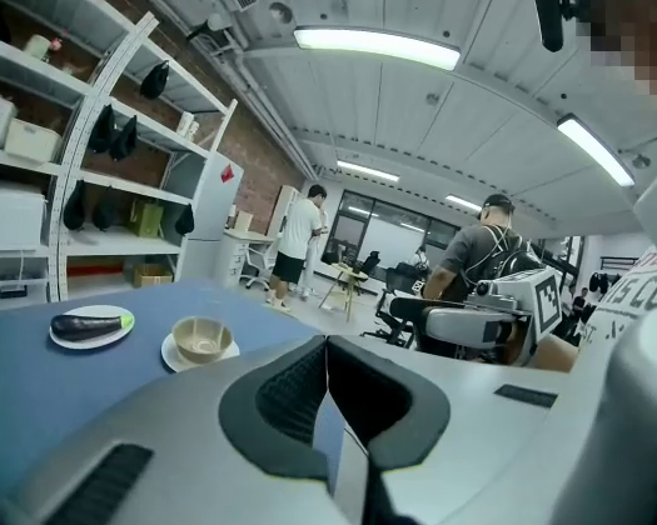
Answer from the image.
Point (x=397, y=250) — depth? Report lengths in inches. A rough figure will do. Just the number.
184
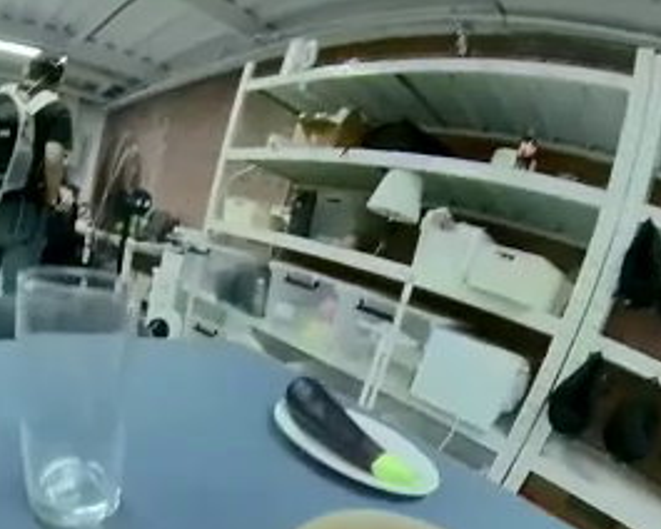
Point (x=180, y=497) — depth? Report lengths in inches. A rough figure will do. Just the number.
7
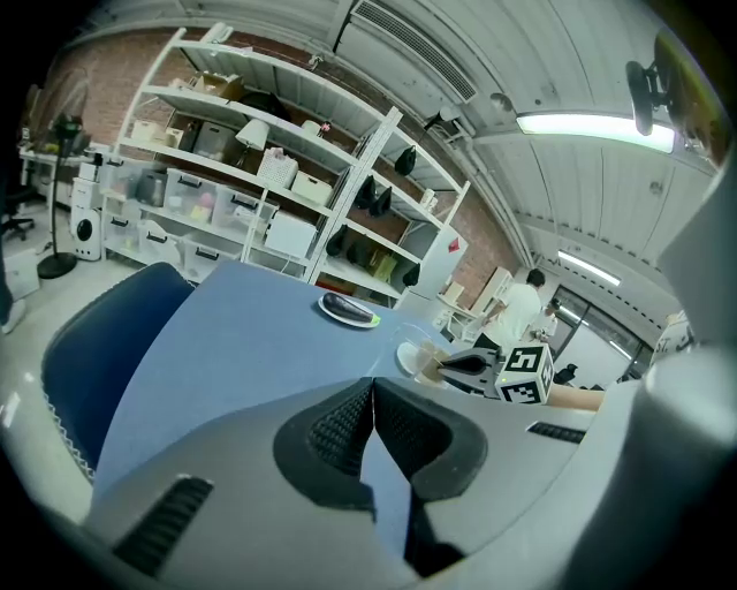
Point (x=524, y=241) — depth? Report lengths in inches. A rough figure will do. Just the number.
103
